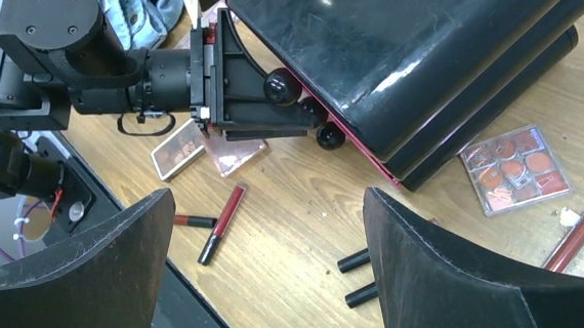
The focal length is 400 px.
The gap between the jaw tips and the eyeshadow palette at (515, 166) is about 299 millimeters.
